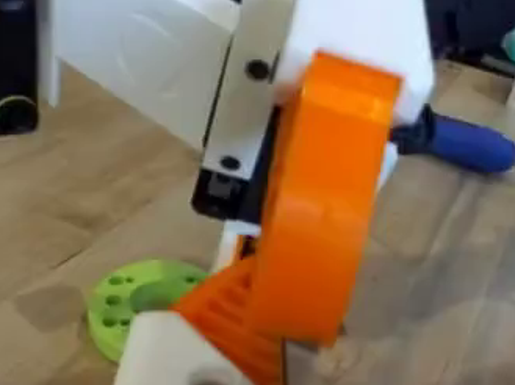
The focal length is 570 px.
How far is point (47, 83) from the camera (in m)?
0.250
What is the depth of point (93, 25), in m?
0.222
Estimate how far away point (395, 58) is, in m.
0.115
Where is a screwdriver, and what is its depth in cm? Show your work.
Location: (465, 136)
Endpoints: (455, 163), (465, 122)
Size in the image = sqrt((465 - 455)^2 + (163 - 122)^2) = 42 px
Physical size ≈ 4.6 cm
Depth = focal length * physical size / size in the image = 570 * 4.6 / 42 = 62.4 cm
